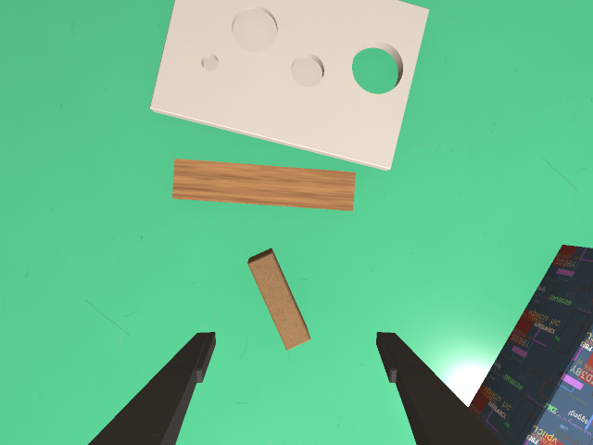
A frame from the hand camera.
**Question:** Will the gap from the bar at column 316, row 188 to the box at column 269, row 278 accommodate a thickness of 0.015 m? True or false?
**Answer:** true

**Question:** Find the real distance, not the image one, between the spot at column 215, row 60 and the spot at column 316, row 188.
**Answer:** 0.091 m

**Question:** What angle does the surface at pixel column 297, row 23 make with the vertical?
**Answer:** 90°

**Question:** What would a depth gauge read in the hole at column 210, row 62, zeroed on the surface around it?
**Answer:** 0.005 m

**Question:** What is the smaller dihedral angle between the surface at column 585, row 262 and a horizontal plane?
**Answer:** 90°

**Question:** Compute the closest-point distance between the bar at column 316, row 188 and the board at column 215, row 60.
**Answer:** 0.006 m

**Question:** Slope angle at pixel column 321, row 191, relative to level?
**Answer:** 0°

